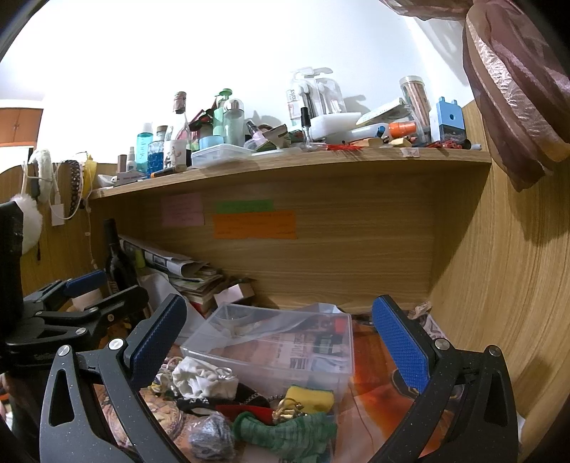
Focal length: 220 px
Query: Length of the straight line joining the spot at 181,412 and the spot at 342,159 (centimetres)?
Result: 40.9
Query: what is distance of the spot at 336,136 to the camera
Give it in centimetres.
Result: 27.9
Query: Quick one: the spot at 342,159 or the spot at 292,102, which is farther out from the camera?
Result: spot at 292,102
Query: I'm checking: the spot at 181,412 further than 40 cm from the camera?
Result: no
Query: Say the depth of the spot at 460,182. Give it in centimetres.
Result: 27.0
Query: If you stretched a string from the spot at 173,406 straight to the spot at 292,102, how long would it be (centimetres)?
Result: 59.3
